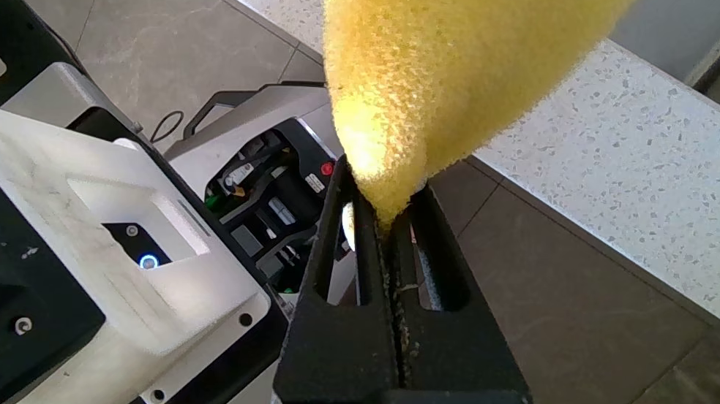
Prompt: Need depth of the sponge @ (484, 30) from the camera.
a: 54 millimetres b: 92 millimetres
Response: b

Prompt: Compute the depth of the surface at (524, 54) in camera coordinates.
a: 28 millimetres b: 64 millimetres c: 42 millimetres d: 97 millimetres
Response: d

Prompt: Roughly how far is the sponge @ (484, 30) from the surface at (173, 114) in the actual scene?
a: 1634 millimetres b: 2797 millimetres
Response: a

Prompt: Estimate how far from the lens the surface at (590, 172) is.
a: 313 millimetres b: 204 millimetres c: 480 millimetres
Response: a

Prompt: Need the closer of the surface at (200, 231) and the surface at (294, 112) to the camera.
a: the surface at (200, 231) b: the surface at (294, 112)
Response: a

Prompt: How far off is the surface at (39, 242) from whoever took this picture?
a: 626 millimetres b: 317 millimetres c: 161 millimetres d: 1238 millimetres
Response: c

